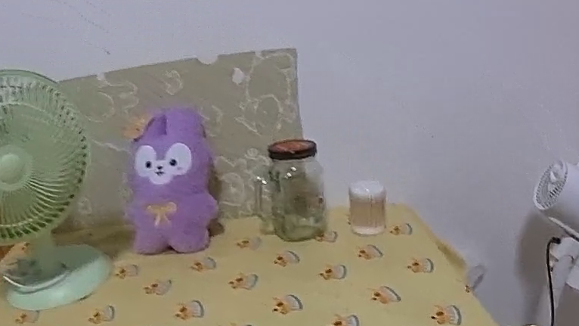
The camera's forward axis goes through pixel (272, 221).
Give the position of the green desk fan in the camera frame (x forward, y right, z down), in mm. (458, -295, -97)
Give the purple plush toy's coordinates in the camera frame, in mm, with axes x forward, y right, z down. (673, -145, -32)
